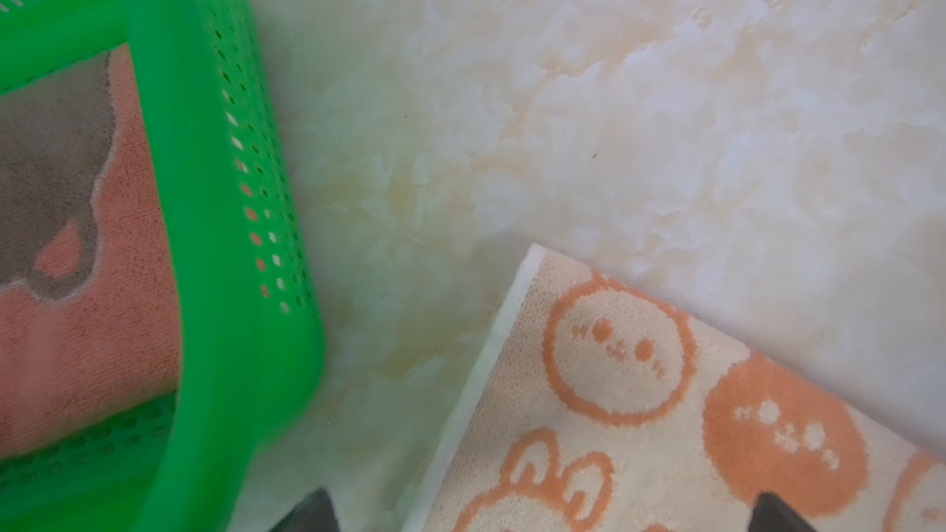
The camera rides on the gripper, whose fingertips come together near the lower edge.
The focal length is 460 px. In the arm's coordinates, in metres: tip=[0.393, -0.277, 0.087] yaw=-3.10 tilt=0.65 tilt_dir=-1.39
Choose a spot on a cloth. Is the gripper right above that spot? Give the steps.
Cloth: at (625, 427)
Going straight down, the gripper lands at: (555, 443)
Gap right in the image ≈ 0.026 m
Gap up in the image ≈ 0.006 m
Image right, in the arm's axes = (cos(yaw), sin(yaw)) = (cos(-3.10), sin(-3.10)) = (-0.999, -0.042)
Image up, in the arm's axes = (-sin(yaw), cos(yaw)) = (0.042, -0.999)
Move = gap right × image right + gap up × image up = 0.026 × (-0.999, -0.042) + 0.006 × (0.042, -0.999) = (-0.026, -0.007) m
Target = tip + move = (0.393, -0.277) + (-0.026, -0.007) = (0.367, -0.284) m
Distance to move = √((-0.026)² + (-0.007)²) = 0.027 m
Lined up (within 0.02 m)? 0.027 ≥ 0.02, so no
